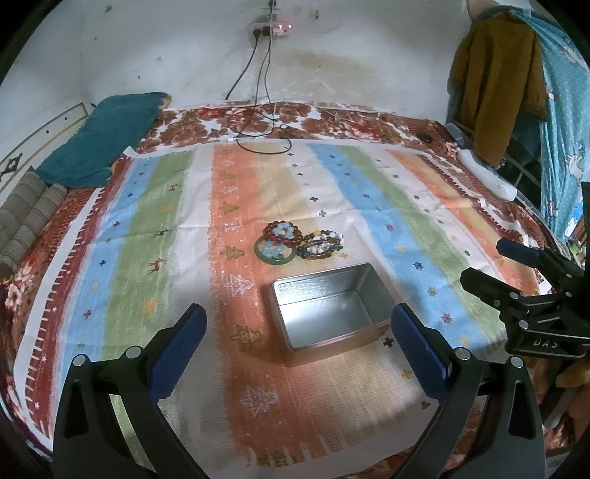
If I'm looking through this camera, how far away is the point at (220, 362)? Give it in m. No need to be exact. 0.24 m.
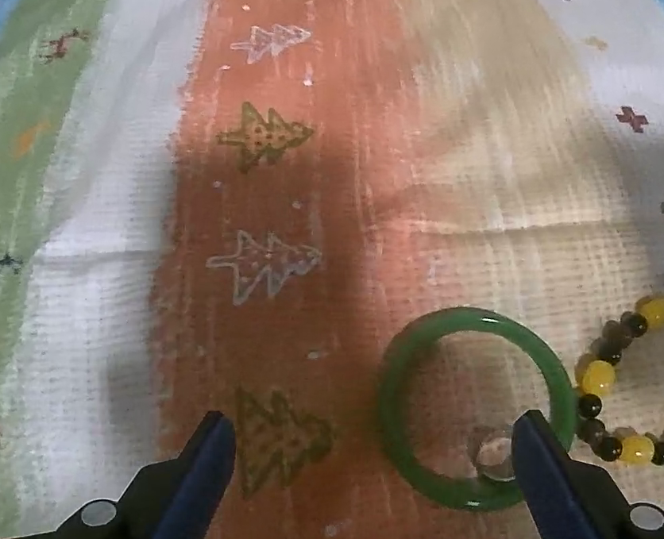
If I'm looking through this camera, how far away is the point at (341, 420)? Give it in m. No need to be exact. 0.16 m.
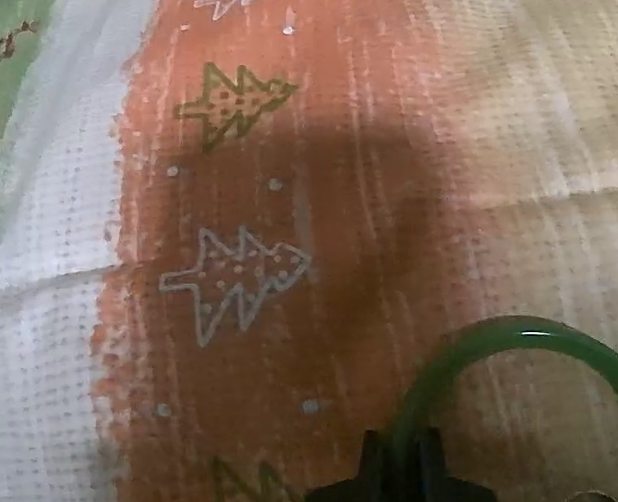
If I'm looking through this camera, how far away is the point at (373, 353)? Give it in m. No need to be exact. 0.12 m.
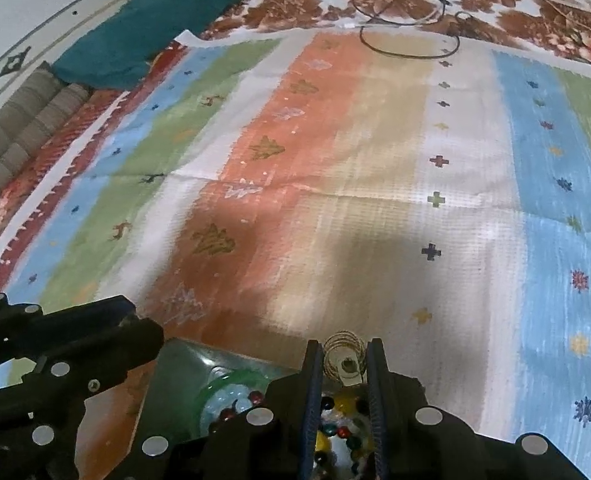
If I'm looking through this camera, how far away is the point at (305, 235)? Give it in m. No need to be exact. 0.30 m.
